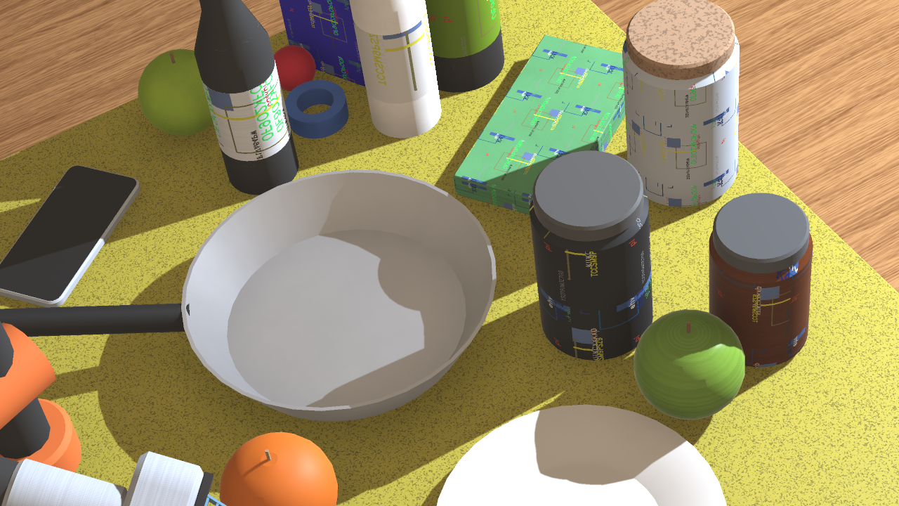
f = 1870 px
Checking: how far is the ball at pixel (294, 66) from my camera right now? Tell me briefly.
Roughly 1.60 meters.
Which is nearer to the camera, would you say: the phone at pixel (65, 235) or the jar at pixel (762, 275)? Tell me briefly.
The jar is closest.
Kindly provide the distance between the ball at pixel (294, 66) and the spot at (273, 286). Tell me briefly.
About 0.22 meters.
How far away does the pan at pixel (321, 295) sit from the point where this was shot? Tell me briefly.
The pan at pixel (321, 295) sits about 1.46 meters away.
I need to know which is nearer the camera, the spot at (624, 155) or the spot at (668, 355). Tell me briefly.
The spot at (668, 355) is closer to the camera.
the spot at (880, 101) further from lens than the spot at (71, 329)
Yes.
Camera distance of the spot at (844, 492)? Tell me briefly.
Approximately 1.29 meters.
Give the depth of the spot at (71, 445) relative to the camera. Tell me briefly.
Maybe 1.36 meters.
